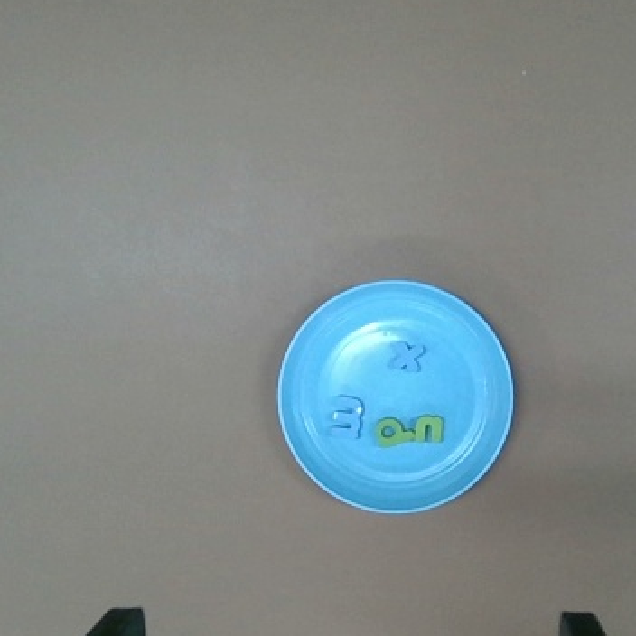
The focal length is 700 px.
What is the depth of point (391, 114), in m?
0.59
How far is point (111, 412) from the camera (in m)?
0.63
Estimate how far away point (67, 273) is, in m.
0.62
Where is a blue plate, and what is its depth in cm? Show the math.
Position in the image: (336, 353)
Endpoints: (277, 397), (514, 397)
Span in pixels = 514 − 277 = 237 px
Actual span ≈ 20.2 cm
Depth = focal length × actual span ÷ span in pixels = 700 × 20.2 ÷ 237 = 59.7 cm
